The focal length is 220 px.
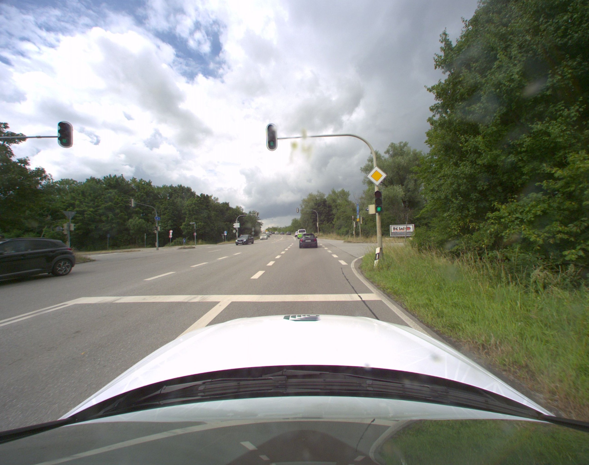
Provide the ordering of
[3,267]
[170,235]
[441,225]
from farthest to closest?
1. [170,235]
2. [441,225]
3. [3,267]

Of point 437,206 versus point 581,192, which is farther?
point 437,206

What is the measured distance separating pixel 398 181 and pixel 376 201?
7.07 metres

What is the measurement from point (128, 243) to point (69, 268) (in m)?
43.8

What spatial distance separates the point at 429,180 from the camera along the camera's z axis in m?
12.0

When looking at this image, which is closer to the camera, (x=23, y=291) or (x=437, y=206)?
(x=23, y=291)

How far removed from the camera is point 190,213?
4655 cm

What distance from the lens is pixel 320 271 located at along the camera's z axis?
8570mm

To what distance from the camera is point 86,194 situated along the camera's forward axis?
43344 millimetres

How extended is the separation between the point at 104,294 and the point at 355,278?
7107 mm

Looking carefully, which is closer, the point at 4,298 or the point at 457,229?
the point at 4,298

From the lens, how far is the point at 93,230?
39.4 meters

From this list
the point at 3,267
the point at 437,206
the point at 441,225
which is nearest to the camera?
the point at 3,267

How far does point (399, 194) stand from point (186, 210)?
137 feet

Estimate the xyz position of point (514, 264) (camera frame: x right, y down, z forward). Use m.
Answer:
(5.84, 0.89, 5.97)

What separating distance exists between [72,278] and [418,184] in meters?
17.2

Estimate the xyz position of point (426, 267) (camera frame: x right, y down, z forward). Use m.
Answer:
(4.02, 1.12, 6.91)

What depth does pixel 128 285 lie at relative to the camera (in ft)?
22.4

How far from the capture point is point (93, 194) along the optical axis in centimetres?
4434

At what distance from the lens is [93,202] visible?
139ft

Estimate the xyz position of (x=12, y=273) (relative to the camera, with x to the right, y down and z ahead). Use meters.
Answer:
(-9.57, 1.40, 7.36)

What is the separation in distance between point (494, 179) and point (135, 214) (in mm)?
56900

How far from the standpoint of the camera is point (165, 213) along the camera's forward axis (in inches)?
1908
